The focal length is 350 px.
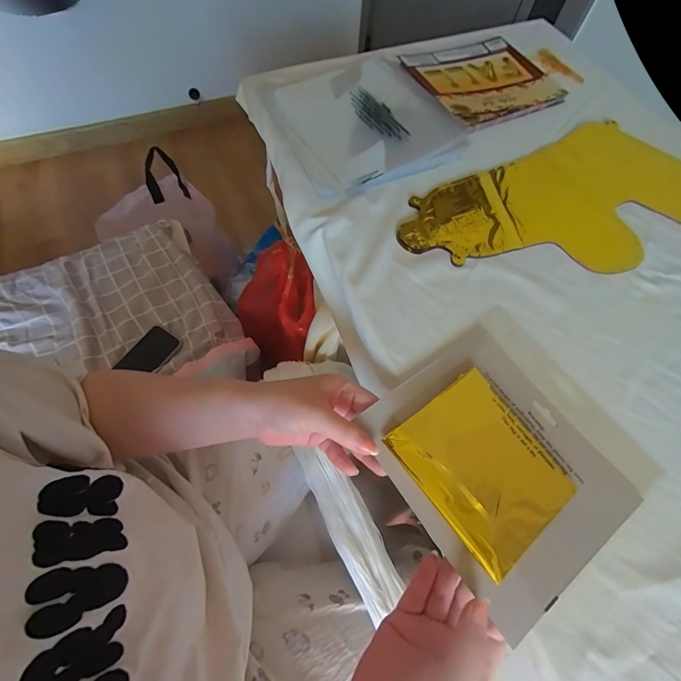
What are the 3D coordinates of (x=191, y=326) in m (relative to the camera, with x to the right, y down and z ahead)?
(-0.302, -0.029, 0.701)

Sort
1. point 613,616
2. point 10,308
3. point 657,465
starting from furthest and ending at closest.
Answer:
point 10,308
point 657,465
point 613,616

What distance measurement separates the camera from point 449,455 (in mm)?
287

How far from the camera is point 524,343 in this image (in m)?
0.35

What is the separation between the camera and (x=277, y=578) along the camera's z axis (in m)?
0.46

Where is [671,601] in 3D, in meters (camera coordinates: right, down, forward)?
(0.251, 0.198, 0.263)

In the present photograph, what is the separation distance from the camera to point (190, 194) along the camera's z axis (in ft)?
3.46

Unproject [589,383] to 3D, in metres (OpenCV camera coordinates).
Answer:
(0.241, 0.041, 0.335)

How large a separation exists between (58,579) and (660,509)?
44.2 centimetres

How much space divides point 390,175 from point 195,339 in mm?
482

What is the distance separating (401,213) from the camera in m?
0.41

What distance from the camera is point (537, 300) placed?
36.8 centimetres

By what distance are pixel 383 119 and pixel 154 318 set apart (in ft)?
1.84

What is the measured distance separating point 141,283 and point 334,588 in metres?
0.67

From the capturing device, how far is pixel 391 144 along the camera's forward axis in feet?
1.46

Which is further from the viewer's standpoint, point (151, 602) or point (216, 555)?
point (216, 555)

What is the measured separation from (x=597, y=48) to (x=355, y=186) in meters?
0.83

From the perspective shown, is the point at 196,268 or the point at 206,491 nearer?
the point at 206,491

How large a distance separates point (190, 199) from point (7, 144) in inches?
39.93

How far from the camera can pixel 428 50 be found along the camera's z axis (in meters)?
0.57

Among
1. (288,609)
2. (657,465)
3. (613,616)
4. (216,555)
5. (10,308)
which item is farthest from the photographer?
(10,308)

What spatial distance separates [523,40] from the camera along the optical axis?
0.66 meters

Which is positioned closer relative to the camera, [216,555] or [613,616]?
[613,616]
